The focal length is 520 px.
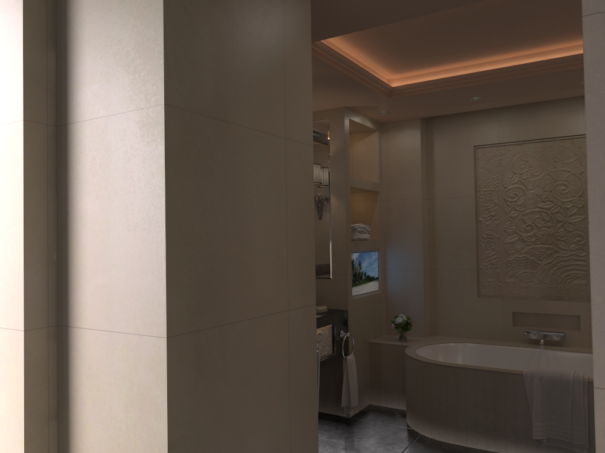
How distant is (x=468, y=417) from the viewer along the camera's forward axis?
3.55m

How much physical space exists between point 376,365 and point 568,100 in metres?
2.68

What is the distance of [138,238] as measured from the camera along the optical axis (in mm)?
1470

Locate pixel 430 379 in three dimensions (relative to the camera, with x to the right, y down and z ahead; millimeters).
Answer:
(908, 1088, 3718)

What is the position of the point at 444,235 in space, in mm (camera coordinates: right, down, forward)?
(1273, 77, 4714)

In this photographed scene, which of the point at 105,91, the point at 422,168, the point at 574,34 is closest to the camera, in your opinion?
the point at 105,91

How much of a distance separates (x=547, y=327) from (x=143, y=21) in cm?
400

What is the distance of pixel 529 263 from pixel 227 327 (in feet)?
11.4

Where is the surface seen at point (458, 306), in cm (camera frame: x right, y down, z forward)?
(138, 71, 464)

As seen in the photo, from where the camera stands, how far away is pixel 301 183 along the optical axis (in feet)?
6.63

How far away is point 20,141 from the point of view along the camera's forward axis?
1584 mm

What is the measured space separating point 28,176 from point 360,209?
3.59m

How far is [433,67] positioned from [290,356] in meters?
2.64

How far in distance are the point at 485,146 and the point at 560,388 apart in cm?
215

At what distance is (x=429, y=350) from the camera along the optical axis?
4.35 meters

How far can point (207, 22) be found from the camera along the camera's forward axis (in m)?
1.58

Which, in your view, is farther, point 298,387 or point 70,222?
point 298,387

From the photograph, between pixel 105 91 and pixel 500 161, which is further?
pixel 500 161

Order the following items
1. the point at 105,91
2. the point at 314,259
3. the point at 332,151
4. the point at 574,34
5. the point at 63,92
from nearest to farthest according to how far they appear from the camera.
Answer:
the point at 105,91, the point at 63,92, the point at 314,259, the point at 574,34, the point at 332,151

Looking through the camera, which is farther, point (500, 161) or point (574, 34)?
point (500, 161)

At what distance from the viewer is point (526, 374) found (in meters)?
3.34

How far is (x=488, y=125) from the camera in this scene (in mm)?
4522

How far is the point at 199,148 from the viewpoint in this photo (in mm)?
1540
